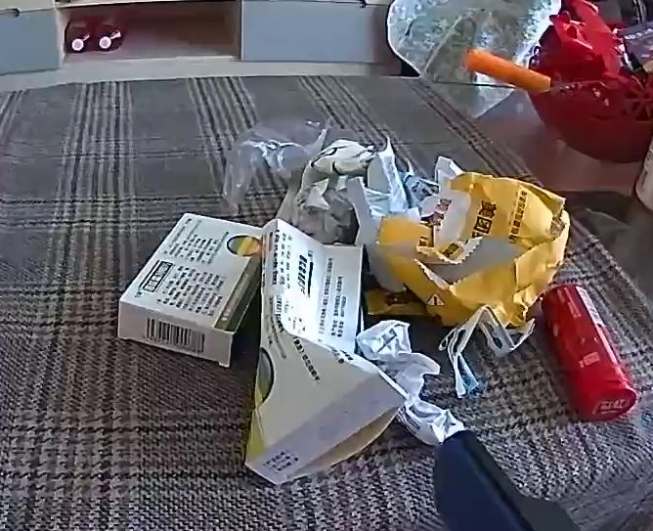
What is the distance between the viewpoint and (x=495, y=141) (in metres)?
0.586

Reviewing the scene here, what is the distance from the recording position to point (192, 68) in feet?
5.276

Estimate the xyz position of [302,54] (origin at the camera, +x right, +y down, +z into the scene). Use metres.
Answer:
(-0.052, -0.603, 1.659)

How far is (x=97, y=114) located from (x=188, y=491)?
0.421m

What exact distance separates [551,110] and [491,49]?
109.3 cm

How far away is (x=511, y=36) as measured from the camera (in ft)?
5.069

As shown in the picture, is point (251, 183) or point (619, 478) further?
point (251, 183)

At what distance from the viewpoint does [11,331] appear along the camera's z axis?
30.6cm

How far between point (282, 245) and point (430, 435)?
0.402ft

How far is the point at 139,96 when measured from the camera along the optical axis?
0.593 metres

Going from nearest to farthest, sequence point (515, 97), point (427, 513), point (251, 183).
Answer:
point (427, 513), point (251, 183), point (515, 97)

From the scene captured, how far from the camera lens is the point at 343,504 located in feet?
0.841

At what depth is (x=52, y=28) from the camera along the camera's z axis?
143.6 cm

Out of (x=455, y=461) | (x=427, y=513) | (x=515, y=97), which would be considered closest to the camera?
(x=455, y=461)

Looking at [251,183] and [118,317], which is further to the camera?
[251,183]

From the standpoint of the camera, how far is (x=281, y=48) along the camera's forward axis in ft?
5.356

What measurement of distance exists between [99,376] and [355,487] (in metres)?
0.142

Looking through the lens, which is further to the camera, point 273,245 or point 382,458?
point 273,245

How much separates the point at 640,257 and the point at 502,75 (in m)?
0.232

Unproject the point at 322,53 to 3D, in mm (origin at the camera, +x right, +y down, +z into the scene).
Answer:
(5, -609, 1670)

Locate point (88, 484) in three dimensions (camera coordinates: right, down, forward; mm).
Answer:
(-102, 99, 240)

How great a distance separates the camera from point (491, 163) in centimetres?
54.8

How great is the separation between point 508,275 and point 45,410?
0.817ft
